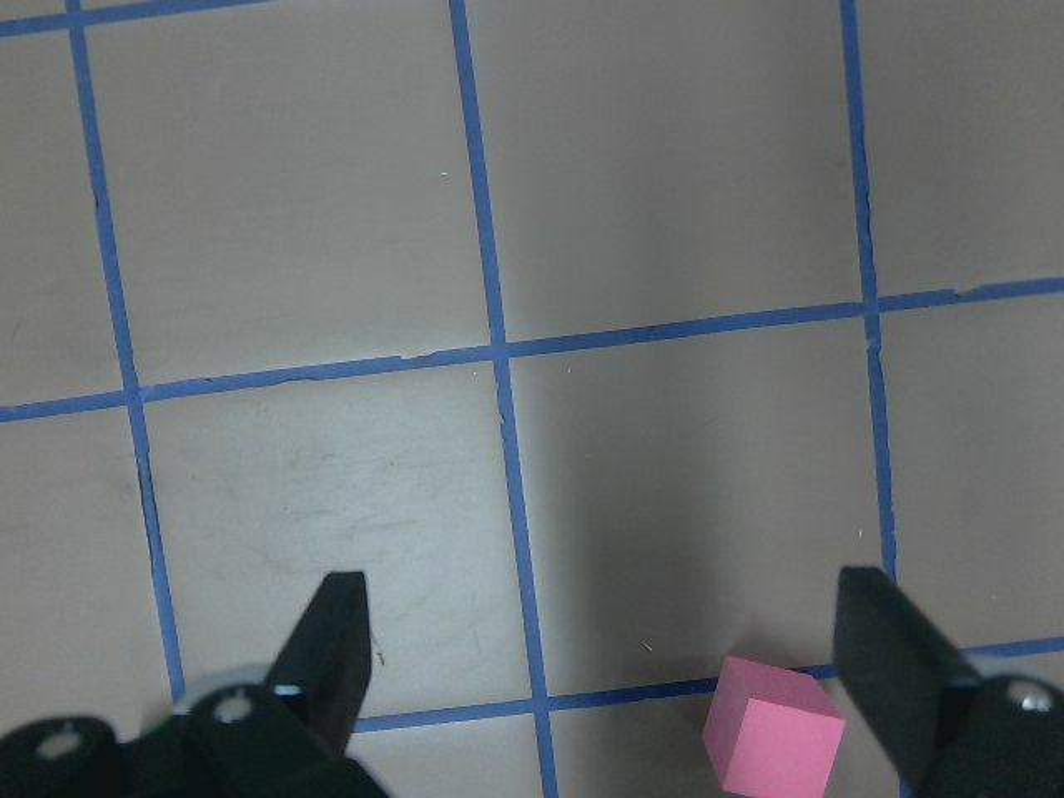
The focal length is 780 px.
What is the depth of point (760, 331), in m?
0.496
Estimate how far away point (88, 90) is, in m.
0.482
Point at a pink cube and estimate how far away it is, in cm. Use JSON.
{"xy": [773, 724], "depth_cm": 45.3}
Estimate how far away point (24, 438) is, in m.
0.499
